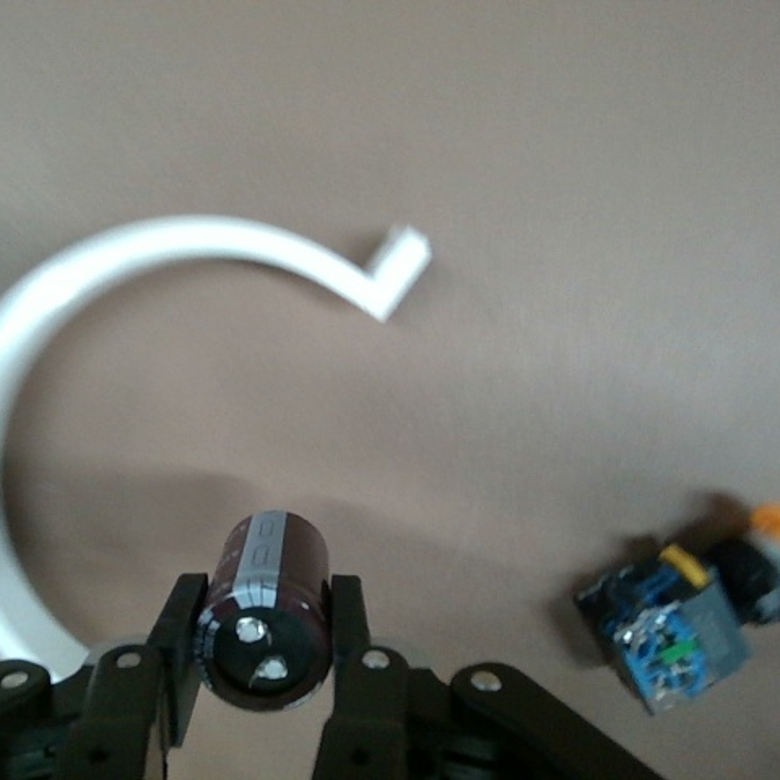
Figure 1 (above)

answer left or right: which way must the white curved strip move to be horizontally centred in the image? Right
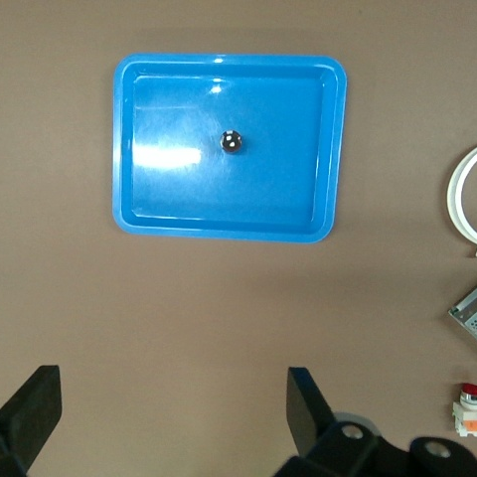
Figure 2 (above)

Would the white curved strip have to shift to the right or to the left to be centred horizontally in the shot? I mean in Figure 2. Left
